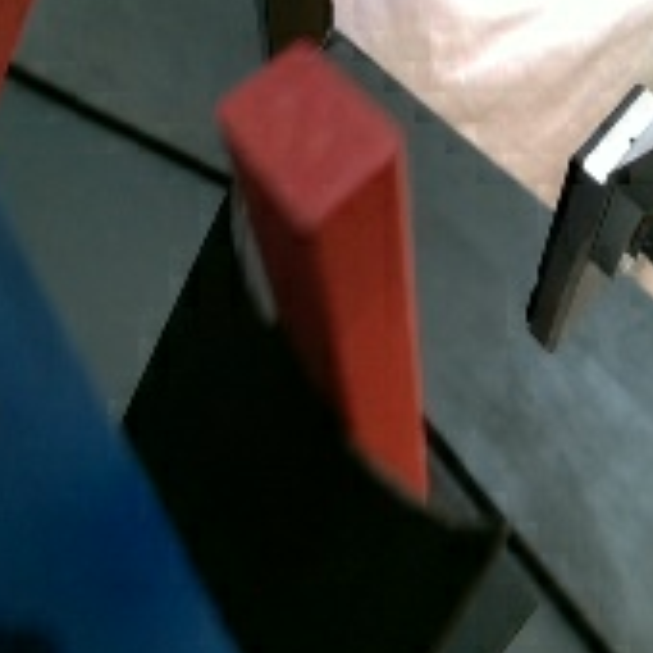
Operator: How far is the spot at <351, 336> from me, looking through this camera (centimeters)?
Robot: 14.4
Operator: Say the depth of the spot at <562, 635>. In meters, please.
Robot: 0.317
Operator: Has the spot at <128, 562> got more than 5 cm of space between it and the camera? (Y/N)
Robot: Y.
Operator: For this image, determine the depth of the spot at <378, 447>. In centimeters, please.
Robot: 18.2
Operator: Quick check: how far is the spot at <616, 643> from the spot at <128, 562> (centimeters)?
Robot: 30.7
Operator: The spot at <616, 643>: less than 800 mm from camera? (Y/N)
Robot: Y.
